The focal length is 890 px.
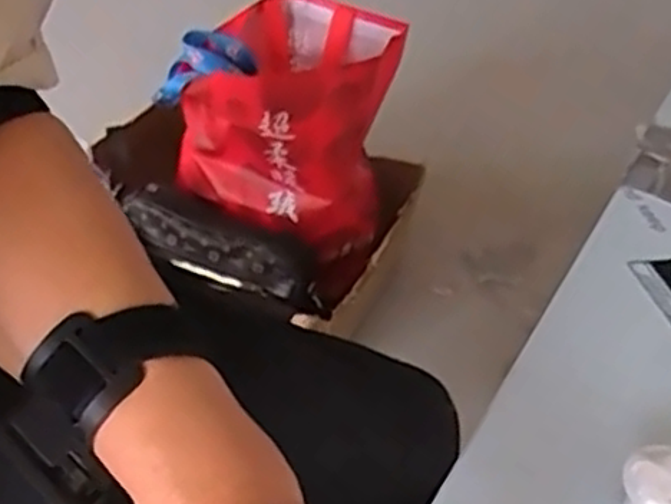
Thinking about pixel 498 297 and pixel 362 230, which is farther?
pixel 498 297

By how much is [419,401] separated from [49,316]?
25.3cm

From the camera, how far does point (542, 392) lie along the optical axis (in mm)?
533

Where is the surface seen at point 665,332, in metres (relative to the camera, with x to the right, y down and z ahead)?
(0.215, 0.053, 0.593)

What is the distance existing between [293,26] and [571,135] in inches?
19.85

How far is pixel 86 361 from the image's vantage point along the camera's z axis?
11.32 inches

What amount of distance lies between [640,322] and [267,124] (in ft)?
1.632

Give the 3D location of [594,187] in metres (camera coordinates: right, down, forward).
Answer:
(0.364, -0.090, 1.284)

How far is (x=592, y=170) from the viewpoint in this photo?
1310mm

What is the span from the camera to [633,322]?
0.596 meters

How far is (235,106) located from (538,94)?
0.691 m

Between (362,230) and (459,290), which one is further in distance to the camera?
(459,290)

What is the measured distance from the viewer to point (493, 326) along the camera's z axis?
4.119ft

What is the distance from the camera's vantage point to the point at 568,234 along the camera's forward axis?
1265 millimetres

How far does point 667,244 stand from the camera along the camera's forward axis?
2.166 ft

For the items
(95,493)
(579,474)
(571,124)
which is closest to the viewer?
(95,493)

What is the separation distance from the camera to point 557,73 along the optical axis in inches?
58.22

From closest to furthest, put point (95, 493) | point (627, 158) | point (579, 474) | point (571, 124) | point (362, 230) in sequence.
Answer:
1. point (95, 493)
2. point (579, 474)
3. point (362, 230)
4. point (627, 158)
5. point (571, 124)

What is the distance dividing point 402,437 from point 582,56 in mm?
1119

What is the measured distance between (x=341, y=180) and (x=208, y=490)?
0.752m

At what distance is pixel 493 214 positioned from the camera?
1385 mm

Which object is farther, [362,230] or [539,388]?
[362,230]

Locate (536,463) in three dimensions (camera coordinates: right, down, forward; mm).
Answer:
(111, 117, 495)
